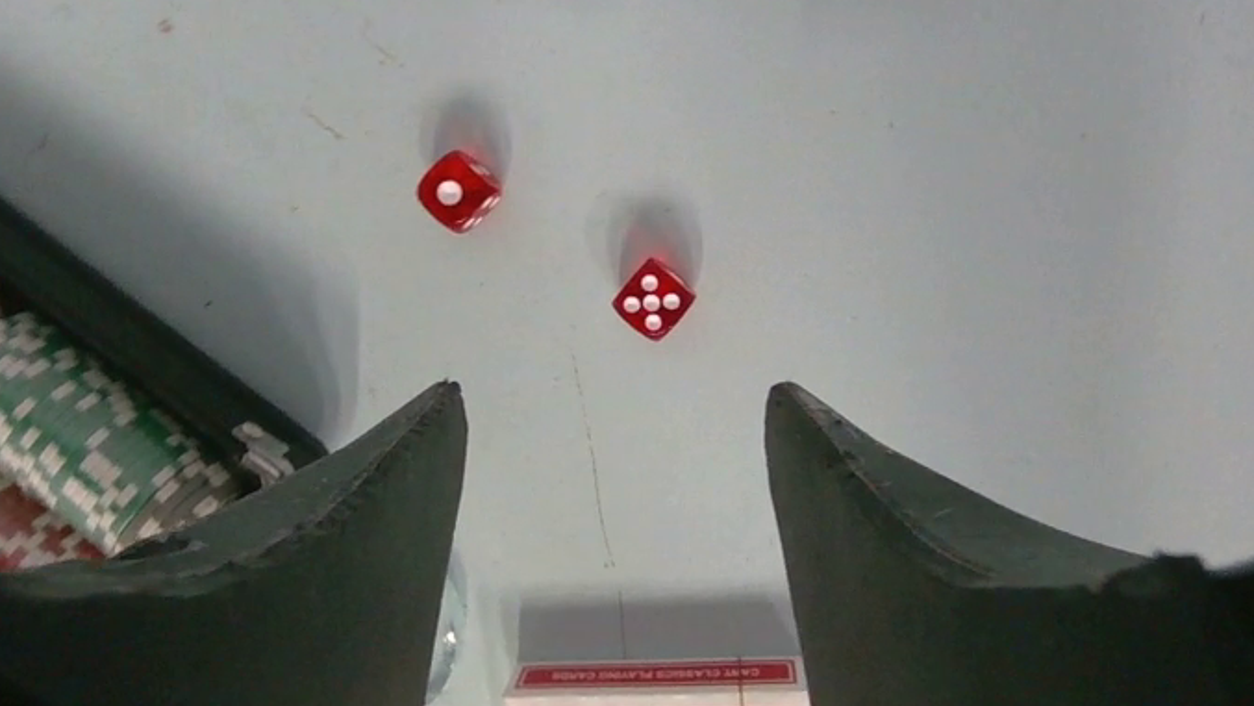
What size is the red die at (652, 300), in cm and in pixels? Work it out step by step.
Actual size ≈ 1.8 cm
Endpoints: (629, 324), (676, 277)
Apparent size = √((676 − 629)² + (324 − 277)²) = 66 px
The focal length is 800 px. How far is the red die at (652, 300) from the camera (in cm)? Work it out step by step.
Distance from the camera = focal length × actual size / apparent size = 800 × 1.8 / 66 = 21.8 cm
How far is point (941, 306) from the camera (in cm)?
22.4
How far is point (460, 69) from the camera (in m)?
0.232
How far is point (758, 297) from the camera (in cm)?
23.0
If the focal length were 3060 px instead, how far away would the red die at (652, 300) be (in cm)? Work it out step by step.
Distance from the camera = focal length × actual size / apparent size = 3060 × 1.8 / 66 = 83.5 cm
